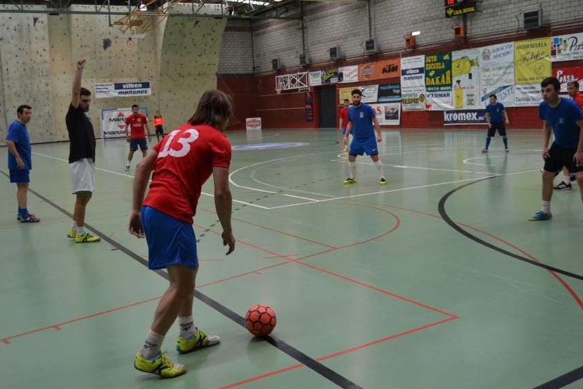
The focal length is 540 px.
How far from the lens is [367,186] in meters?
11.6

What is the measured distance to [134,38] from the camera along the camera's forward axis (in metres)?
32.2

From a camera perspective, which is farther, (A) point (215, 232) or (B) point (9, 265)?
(A) point (215, 232)

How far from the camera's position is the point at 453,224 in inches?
306

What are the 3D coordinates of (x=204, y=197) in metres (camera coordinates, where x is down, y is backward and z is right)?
(0.07, -11.28, -1.81)

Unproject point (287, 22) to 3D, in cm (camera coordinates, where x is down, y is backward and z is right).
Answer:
(-1286, -4054, -28)

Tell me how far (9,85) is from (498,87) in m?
29.0

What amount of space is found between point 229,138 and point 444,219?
2496cm

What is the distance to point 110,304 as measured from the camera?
201 inches

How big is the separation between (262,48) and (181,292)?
4230 centimetres

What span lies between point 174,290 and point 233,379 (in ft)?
2.31

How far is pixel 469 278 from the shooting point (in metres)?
5.42

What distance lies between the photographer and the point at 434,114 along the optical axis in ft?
101

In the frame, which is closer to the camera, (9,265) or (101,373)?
(101,373)

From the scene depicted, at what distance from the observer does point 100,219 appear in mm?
9391

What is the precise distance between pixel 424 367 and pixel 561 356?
959 millimetres

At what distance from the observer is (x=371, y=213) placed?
348 inches

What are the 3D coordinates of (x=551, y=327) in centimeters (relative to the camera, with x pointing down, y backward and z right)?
(102, -415, 200)

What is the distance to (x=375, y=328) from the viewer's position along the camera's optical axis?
428cm

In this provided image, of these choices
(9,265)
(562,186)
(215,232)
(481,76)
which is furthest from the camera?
(481,76)

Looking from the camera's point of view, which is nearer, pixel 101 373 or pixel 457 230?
pixel 101 373

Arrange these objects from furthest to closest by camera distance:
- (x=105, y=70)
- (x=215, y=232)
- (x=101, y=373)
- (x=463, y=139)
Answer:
(x=105, y=70) > (x=463, y=139) > (x=215, y=232) > (x=101, y=373)

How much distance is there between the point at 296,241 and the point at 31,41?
33.6 m
